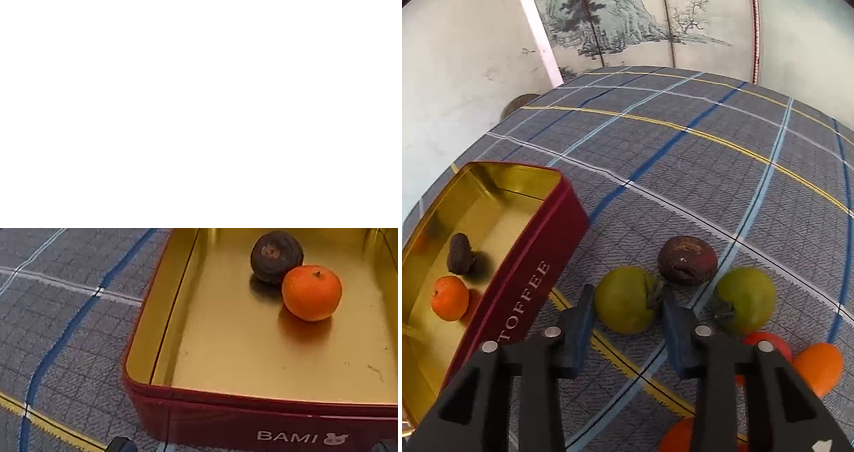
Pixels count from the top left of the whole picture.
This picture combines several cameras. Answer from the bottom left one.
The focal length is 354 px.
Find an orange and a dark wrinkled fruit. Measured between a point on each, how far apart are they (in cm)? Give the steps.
Orange: pixel (311, 293), depth ≈ 21.7 cm
Dark wrinkled fruit: pixel (277, 255), depth ≈ 24.8 cm
Difference across the image ≈ 3.7 cm
Depth difference = 24.8 − 21.7 = 3.1 cm
Straight-line distance = √(difference across the image² + depth difference²) = √(3.7² + 3.1²) = 4.8 cm
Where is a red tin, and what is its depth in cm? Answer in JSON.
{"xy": [303, 434], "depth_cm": 16.0}
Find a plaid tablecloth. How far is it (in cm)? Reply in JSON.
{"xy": [34, 314], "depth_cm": 23.7}
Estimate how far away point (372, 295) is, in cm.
25.9
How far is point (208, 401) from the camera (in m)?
0.144
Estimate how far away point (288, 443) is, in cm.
16.7
